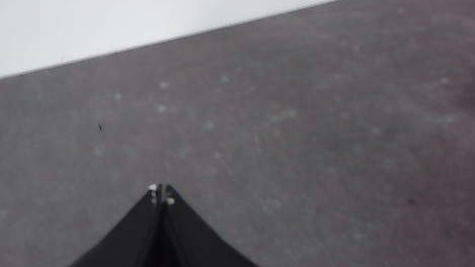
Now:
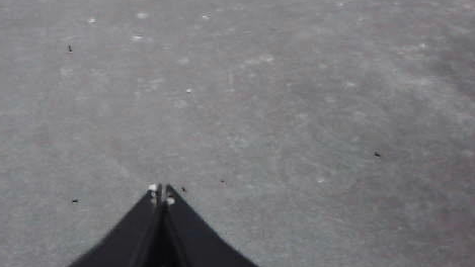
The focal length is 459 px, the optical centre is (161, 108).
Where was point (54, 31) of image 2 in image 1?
[84, 112]
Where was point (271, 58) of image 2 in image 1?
[294, 112]
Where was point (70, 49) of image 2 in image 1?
[101, 128]
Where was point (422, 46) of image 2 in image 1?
[444, 81]
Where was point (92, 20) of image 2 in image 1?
[119, 96]
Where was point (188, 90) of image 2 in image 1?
[217, 155]
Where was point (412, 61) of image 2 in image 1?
[436, 98]
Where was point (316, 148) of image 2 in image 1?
[349, 202]
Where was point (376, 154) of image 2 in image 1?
[409, 201]
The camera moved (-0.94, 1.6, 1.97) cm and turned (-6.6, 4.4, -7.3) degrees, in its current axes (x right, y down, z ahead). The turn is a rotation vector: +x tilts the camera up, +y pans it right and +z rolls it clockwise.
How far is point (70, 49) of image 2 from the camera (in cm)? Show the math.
In image 1: (101, 128)
Lens distortion: small
With the camera's turn undone = (101, 128) rotated by (6.6, -4.4, 7.3) degrees = (66, 65)
Parallax in y = 65 - 49 = 16 px
Pixels from centre = 65 - 108 = -43 px
Depth = (focal length * move down - pixels from centre * move ahead) / parallax = (459 * 1.6 - (-43) * 1.97) / 16 = (734.4 - (-84.71)) / 16 = 819.11 / 16 = 51.2 cm
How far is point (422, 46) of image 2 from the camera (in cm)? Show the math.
In image 1: (444, 81)
Lens distortion: small
With the camera's turn undone = (444, 81) rotated by (6.6, -4.4, 7.3) degrees = (404, 63)
Parallax in x = 404 - 422 = -18 px
Pixels from centre = 404 - 161 = 243 px
Depth = (focal length * move right - pixels from centre * move ahead) / parallax = (459 * (-0.94) - 243 * 1.97) / (-18) = (-431.46 - 478.71) / (-18) = -910.17 / (-18) = 50.6 cm
